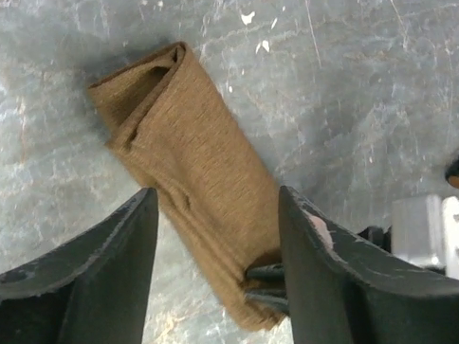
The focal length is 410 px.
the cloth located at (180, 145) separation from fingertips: 5.2 inches
